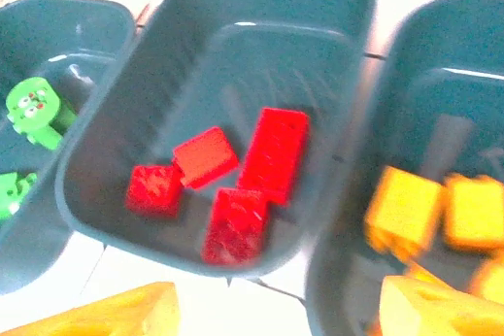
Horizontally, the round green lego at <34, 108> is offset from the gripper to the left.
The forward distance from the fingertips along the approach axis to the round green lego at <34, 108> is 0.23 m.
